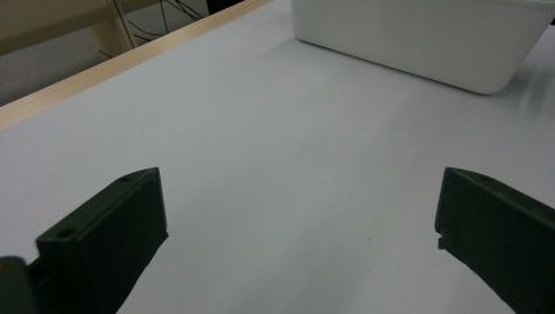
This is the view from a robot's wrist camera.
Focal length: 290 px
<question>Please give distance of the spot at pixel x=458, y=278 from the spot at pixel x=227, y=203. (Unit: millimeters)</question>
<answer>About 163 millimetres</answer>
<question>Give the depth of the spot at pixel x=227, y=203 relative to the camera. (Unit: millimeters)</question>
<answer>About 219 millimetres</answer>
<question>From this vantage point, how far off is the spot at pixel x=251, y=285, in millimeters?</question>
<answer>About 176 millimetres</answer>
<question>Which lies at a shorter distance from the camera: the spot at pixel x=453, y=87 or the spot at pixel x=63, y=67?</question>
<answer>The spot at pixel x=453, y=87</answer>
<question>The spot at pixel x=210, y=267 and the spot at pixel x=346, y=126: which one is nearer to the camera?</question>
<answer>The spot at pixel x=210, y=267</answer>
